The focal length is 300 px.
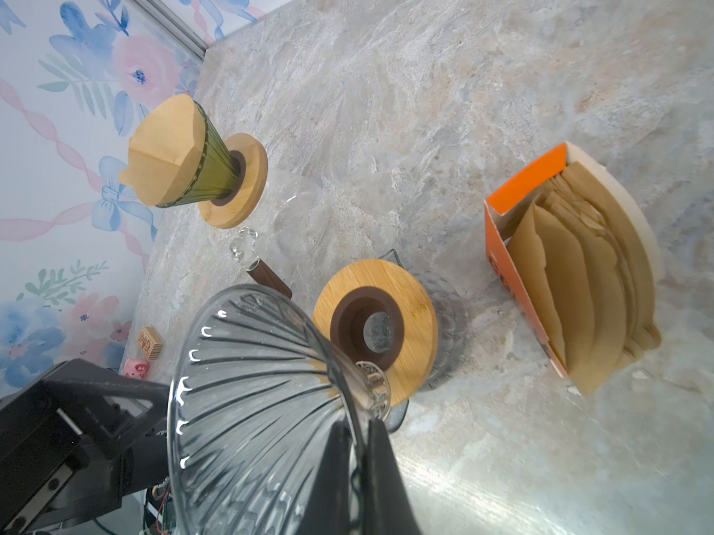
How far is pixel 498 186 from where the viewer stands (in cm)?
29.9

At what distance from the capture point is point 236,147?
326 mm

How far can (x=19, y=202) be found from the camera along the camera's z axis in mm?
515

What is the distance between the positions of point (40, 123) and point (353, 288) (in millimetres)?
686

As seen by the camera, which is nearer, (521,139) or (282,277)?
(521,139)

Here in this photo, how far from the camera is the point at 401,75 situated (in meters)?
0.391

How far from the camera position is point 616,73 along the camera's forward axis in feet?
0.877

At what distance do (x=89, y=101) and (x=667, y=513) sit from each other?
37.26 inches

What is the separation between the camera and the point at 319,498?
2.50 inches

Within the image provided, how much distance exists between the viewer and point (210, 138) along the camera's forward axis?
259mm

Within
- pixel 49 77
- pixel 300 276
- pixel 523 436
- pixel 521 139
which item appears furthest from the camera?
pixel 49 77

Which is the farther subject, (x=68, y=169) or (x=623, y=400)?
(x=68, y=169)

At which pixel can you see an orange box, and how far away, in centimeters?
(509,203), 18.5 centimeters

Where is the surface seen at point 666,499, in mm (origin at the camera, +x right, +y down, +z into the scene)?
(205, 144, 200)

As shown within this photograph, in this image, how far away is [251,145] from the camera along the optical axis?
315 mm

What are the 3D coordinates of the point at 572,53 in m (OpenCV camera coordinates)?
(0.207, -0.192, 0.290)

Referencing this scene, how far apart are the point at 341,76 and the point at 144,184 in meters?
0.316
